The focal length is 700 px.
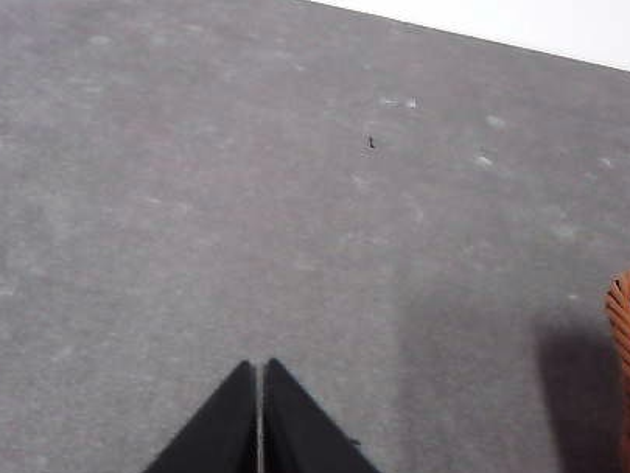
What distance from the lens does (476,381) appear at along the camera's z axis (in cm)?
31.8

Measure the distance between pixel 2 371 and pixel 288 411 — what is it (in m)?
0.19

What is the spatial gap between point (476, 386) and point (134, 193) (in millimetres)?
198

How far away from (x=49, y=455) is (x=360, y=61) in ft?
1.48

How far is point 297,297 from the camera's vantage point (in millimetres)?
336

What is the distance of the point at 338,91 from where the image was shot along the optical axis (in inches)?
21.48

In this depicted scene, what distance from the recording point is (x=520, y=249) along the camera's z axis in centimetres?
41.5

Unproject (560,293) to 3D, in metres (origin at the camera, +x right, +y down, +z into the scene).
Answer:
(0.130, 0.030, 0.387)

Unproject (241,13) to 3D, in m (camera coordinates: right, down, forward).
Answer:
(-0.068, -0.208, 0.648)

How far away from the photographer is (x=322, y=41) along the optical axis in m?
0.63

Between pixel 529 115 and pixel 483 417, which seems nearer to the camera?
pixel 483 417

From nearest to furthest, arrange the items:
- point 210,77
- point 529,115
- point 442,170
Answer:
point 442,170 < point 210,77 < point 529,115

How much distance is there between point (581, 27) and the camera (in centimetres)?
72.3

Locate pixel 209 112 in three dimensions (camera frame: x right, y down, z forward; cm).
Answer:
(-7.1, -8.3, 46.9)

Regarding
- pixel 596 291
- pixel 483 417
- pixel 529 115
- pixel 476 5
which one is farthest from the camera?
pixel 476 5

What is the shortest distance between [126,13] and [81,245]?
0.33 metres

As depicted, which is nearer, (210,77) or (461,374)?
(461,374)

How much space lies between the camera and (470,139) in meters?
0.53

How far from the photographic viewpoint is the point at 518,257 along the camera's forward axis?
0.41 m

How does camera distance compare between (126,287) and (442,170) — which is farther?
(442,170)

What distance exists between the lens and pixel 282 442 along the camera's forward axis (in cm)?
9.7

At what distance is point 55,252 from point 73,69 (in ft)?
0.67

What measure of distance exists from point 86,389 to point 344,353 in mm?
110
